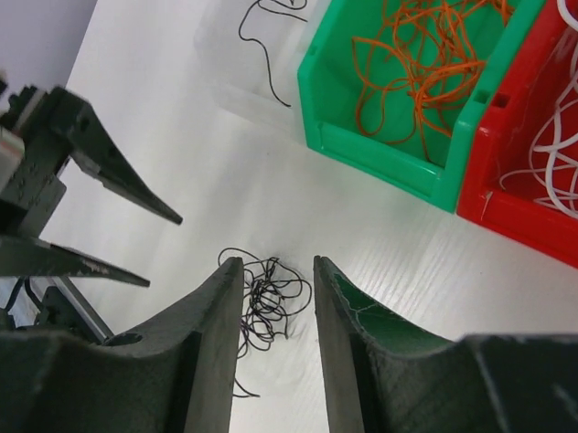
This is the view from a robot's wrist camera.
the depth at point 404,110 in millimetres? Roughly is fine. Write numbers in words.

Two hundred ninety-four millimetres.

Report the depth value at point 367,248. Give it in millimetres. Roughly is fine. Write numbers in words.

Three hundred three millimetres.

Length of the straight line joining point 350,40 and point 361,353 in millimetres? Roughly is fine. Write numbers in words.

Two hundred fifty-six millimetres.

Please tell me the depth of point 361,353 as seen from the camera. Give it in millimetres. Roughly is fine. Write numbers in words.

Sixty-four millimetres.

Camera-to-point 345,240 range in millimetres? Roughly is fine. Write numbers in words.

Three hundred thirteen millimetres.

